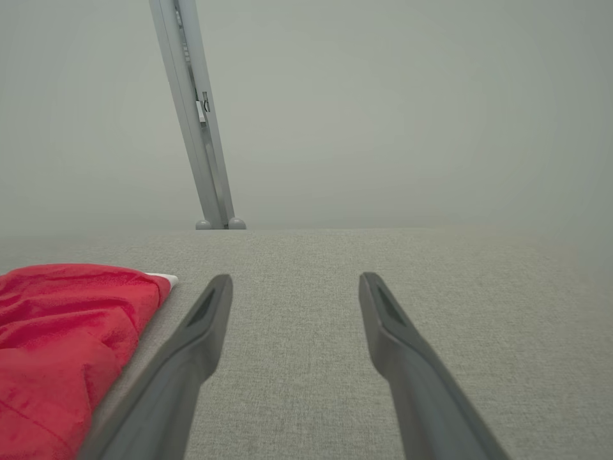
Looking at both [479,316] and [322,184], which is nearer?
[479,316]

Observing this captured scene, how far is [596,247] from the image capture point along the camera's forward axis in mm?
657

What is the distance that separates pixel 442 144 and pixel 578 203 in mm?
296

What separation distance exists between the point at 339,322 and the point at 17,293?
0.802ft

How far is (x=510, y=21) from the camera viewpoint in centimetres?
50.0

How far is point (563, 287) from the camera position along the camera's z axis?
29.1 cm

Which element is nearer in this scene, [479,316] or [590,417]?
[590,417]

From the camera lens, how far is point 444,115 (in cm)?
57.6

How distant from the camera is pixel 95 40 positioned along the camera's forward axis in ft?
1.822

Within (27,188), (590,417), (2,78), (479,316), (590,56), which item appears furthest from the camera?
(27,188)

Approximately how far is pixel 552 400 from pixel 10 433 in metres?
0.310

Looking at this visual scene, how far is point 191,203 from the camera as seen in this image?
0.706m

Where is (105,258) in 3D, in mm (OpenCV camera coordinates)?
(-234, 33, 353)

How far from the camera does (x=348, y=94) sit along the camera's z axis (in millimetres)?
575

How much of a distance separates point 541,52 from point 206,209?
0.670 m

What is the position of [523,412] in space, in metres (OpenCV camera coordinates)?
(0.130, 0.110, 0.183)

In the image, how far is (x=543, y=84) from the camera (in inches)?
21.02

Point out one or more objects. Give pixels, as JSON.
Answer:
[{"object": "red fabric", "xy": [11, 345]}]
